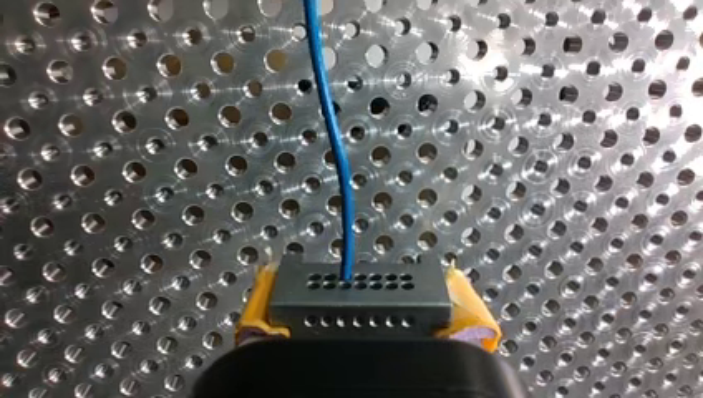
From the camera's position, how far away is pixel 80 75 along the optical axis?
0.19 meters

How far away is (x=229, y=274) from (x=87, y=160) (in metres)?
0.07

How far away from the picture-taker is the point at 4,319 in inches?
8.44

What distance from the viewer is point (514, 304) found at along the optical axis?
0.24 metres

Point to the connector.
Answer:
[362,299]

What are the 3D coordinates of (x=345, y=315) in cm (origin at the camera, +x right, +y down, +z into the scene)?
(-0.2, 2.3, 11.1)

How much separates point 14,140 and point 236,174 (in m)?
0.08

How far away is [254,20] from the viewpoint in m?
0.19

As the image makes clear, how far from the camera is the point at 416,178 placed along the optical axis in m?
0.21

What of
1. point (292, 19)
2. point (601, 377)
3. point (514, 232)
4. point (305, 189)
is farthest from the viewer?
point (601, 377)

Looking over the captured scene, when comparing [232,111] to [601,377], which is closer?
[232,111]

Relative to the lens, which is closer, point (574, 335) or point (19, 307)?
point (19, 307)

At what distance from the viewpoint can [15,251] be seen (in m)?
0.21

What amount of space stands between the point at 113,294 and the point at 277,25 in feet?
0.43

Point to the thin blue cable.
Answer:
(334, 141)

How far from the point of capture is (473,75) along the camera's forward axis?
20.4 centimetres

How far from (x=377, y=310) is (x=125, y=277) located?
0.483 feet

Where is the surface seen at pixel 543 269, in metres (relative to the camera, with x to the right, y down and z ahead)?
(0.089, 0.027, 0.235)

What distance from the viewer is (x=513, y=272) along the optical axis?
0.779ft
